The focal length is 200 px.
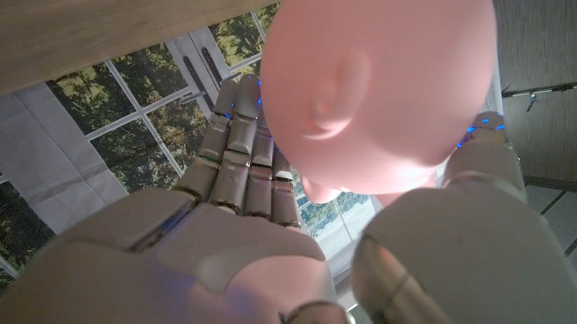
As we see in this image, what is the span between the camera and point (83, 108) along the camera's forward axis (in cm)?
41.7

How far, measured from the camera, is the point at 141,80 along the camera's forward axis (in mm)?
439

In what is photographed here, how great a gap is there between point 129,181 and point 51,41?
0.257m

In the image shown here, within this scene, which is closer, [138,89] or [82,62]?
[82,62]

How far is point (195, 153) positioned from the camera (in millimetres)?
493

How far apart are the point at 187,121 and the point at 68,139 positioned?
0.751ft

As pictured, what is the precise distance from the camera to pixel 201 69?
18.48 inches

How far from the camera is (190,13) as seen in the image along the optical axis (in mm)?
391

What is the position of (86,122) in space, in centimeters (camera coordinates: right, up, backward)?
(-43.1, 9.0, -42.2)

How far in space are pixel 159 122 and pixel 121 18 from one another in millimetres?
190

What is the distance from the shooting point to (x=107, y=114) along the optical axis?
431 mm

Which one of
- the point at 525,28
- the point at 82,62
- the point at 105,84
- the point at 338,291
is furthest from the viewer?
the point at 525,28

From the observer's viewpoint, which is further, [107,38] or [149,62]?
[149,62]

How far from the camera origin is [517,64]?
1705 mm

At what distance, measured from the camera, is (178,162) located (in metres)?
0.484

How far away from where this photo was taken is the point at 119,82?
42.8cm

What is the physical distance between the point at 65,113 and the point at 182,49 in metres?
0.263

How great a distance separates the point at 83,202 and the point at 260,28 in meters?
0.548

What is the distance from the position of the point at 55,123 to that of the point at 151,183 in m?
0.199

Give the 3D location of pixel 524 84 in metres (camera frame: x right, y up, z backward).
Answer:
(2.002, 0.679, -1.739)

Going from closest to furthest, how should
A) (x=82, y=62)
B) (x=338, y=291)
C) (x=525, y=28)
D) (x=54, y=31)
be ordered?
(x=54, y=31) < (x=82, y=62) < (x=338, y=291) < (x=525, y=28)

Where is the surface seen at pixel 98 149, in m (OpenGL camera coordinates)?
(-0.417, 0.039, -0.435)
